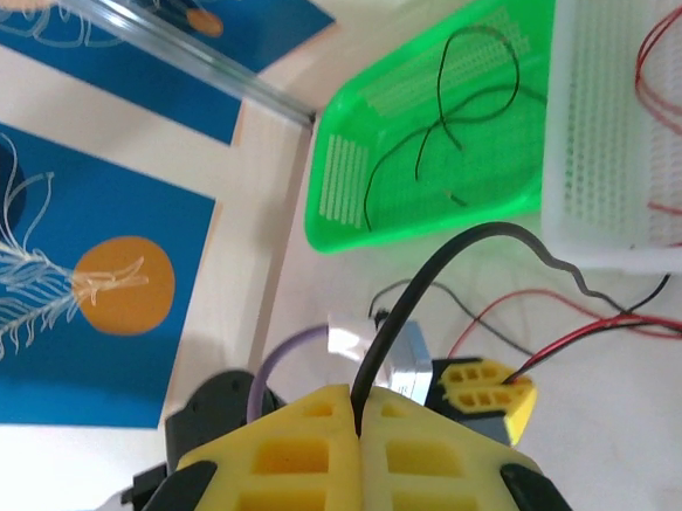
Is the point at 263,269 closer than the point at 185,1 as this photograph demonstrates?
No

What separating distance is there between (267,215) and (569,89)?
25.43 inches

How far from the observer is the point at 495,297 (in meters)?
0.499

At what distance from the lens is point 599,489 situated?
14.79 inches

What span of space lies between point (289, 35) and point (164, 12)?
0.683ft

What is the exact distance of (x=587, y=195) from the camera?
0.377 metres

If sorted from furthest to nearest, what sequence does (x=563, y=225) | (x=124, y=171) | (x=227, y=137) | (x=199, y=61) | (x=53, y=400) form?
(x=227, y=137)
(x=199, y=61)
(x=124, y=171)
(x=53, y=400)
(x=563, y=225)

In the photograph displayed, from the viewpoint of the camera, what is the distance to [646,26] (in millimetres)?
435

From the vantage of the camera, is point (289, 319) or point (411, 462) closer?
point (411, 462)

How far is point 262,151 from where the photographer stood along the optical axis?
0.924m

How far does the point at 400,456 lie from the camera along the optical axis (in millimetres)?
72

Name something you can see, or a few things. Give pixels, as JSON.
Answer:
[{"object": "black cable", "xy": [447, 250]}]

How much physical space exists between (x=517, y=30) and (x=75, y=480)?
0.872m

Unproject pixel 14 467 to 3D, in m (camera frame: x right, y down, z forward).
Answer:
(-0.462, 0.300, 0.663)

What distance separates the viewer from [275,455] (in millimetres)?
73

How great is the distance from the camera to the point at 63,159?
706 millimetres

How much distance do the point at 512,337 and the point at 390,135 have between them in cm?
37.5

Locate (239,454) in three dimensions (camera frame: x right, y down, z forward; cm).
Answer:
(-1.5, 2.9, 6.7)
